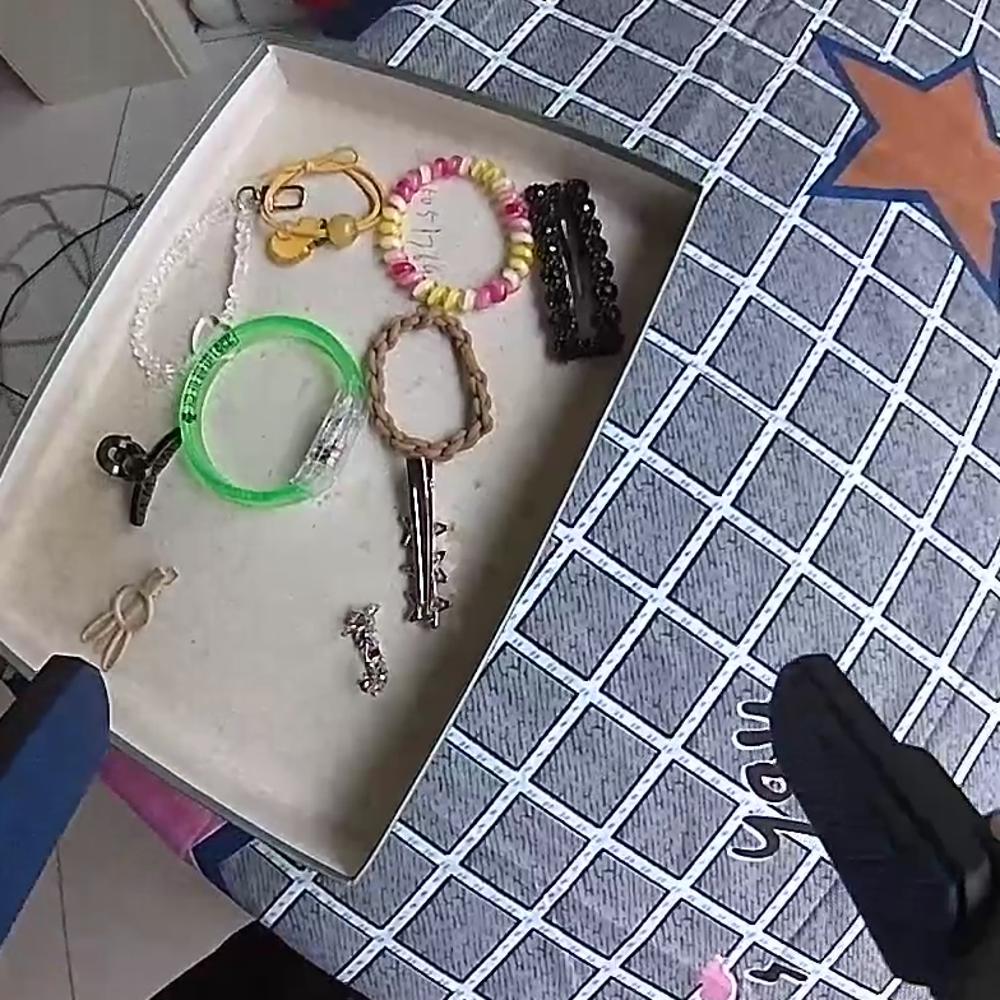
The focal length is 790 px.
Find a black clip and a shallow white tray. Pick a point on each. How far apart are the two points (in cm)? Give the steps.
Black clip: at (573, 269), depth ≈ 31.2 cm
Shallow white tray: at (75, 452), depth ≈ 32.9 cm
Offset across the image ≈ 23.1 cm
Depth offset = 32.9 − 31.2 = 1.7 cm
Total distance = √(offset across the image² + depth offset²) = √(23.1² + 1.7²) = 23.2 cm
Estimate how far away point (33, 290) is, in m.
1.020
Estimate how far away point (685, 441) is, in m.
0.300
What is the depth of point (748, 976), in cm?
24.6
